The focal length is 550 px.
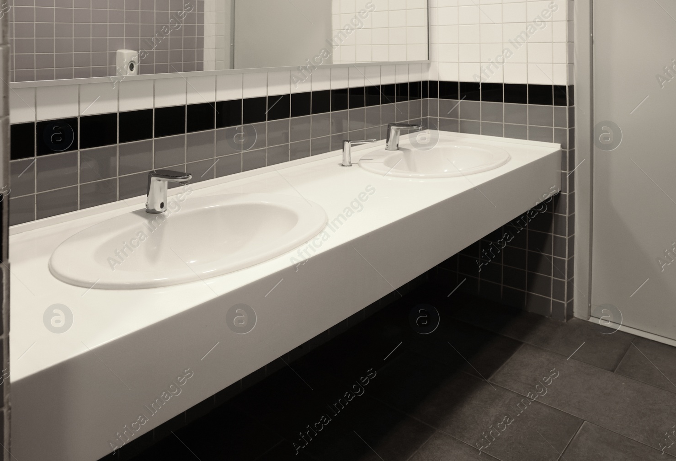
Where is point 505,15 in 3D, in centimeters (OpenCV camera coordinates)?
(74, -94, 241)

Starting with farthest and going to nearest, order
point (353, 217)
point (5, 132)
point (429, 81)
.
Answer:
1. point (429, 81)
2. point (353, 217)
3. point (5, 132)

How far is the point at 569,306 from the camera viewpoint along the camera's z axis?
102 inches

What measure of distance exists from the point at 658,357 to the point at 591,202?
70cm

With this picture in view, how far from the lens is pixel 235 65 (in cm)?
171

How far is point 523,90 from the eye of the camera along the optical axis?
2.44m

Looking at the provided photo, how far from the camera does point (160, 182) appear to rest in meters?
1.39

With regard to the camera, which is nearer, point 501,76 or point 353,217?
point 353,217

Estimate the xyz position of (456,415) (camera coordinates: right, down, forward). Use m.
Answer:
(0.40, 0.63, 1.87)

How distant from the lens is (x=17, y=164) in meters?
1.26

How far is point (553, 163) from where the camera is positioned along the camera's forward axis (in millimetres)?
2340

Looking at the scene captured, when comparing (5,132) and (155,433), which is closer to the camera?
(5,132)

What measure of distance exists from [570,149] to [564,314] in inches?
30.0

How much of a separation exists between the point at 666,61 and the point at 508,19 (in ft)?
2.14

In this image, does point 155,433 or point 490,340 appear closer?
point 155,433

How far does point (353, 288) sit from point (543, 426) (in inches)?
36.9

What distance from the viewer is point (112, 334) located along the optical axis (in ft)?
2.77

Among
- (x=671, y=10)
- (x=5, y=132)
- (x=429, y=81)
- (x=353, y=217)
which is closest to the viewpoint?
(x=5, y=132)

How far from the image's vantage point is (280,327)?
1134 millimetres

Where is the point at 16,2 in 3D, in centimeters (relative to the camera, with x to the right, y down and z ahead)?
(-70, -50, 119)

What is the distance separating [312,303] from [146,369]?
42 cm

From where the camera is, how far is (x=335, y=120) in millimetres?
2168

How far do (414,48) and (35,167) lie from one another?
181 centimetres
